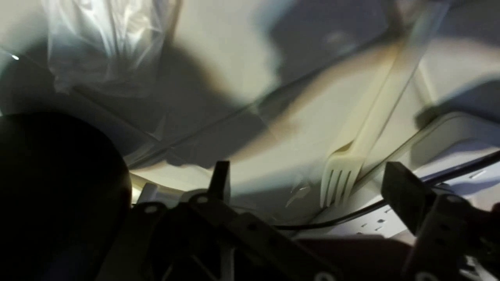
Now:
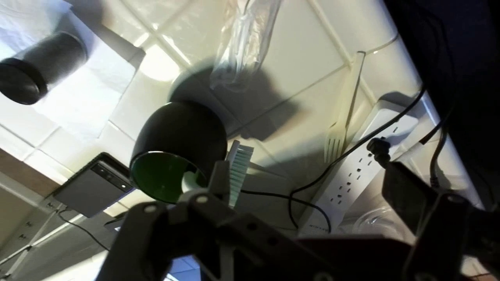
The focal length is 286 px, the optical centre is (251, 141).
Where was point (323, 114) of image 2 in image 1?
[323, 132]
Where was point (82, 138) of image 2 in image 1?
out of view
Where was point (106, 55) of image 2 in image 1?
out of view
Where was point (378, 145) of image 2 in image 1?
hidden
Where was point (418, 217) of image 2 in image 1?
on the gripper
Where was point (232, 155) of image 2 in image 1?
hidden
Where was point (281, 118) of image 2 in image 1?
[239, 138]
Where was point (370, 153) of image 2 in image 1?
hidden
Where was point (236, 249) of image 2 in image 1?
on the gripper
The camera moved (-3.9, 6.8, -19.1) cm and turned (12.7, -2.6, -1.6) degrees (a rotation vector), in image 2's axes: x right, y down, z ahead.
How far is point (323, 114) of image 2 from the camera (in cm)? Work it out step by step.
Match in image 1: (323, 132)
Lens distortion: small
Without the rotation = (323, 132) rotated by (-12.7, 2.6, 1.6) degrees = (338, 199)
Parallax in y = 199 - 114 = 85 px
Pixels from centre = 199 - 141 = 58 px
Depth = (focal length * move down - pixels from centre * move ahead) / parallax = (286 * 6.8 - 58 * (-19.1)) / 85 = (1944.8 - (-1107.8)) / 85 = 3052.6 / 85 = 35.9 cm
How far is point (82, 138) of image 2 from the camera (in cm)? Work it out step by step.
Match in image 1: out of view, so can't triangulate
Depth by eye ~ 43.8 cm
